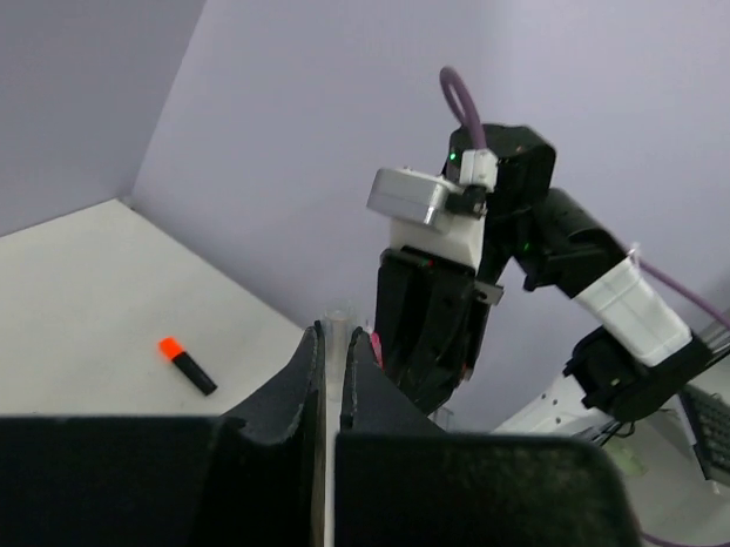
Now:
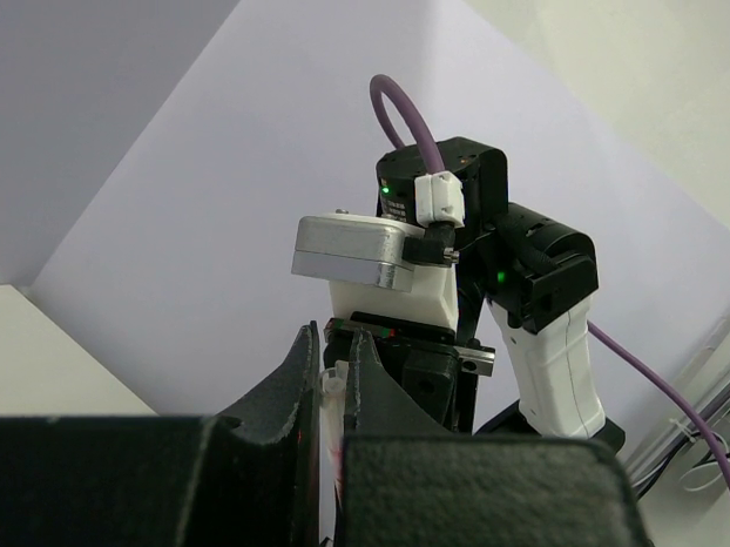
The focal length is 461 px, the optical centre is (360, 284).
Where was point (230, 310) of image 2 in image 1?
[313, 205]
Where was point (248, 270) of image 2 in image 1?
[325, 165]
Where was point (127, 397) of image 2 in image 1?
[236, 291]
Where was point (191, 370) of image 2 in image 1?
[285, 261]
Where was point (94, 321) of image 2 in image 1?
[192, 223]
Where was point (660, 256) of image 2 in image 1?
out of view
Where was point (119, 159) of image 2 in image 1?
[179, 60]
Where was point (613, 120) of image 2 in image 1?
out of view
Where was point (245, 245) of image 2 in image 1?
[319, 141]
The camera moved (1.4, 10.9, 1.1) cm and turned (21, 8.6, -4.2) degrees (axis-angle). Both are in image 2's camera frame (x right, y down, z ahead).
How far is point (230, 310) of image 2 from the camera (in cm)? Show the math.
In image 1: (313, 205)
Lens distortion: small
Corrected for the turn = (313, 205) rotated by (-21, -8.6, 4.2) degrees = (240, 370)
Shift in y = 370 - 310 = 60 px
Pixels from centre = 370 - 284 = 86 px
Depth = (focal length · move down - pixels from centre · move ahead) / shift = (461 · 10.9 - 86 · 1.1) / 60 = (5024.9 - 94.6) / 60 = 4930.3 / 60 = 82.2 cm
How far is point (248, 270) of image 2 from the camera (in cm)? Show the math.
In image 1: (325, 165)
Lens distortion: small
Corrected for the turn = (325, 165) rotated by (-21, -8.6, 4.2) degrees = (258, 331)
Shift in y = 331 - 270 = 61 px
Pixels from centre = 331 - 284 = 47 px
Depth = (focal length · move down - pixels from centre · move ahead) / shift = (461 · 10.9 - 47 · 1.1) / 61 = (5024.9 - 51.7) / 61 = 4973.2 / 61 = 81.5 cm
